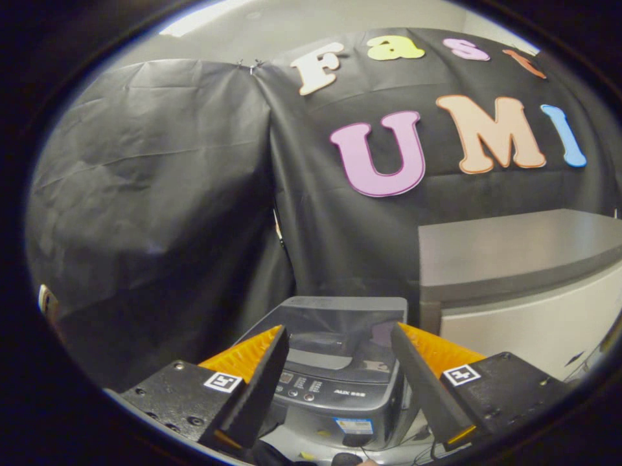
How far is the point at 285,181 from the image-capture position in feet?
1.404

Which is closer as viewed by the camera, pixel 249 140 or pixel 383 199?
pixel 383 199

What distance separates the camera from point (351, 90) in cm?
31.9

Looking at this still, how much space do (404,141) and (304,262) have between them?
0.321 metres

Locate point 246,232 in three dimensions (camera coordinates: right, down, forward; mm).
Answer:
(-145, -2, 460)

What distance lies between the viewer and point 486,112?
0.661 ft

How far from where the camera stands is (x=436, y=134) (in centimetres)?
26.7

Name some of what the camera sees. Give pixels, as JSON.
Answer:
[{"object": "washing machine", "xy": [336, 375]}, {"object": "pale cabinet", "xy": [537, 323]}]

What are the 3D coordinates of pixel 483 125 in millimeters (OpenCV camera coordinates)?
(266, -210, 213)

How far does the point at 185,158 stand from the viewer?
0.351m

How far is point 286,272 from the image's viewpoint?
453 millimetres

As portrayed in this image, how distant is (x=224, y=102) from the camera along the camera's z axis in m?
0.413

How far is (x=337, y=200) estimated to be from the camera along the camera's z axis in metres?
0.387

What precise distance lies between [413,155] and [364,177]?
97 millimetres

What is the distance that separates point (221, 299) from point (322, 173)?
0.371m

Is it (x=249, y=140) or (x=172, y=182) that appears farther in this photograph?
(x=249, y=140)

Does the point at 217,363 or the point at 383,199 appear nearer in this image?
the point at 217,363

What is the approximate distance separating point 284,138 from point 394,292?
16.43 inches
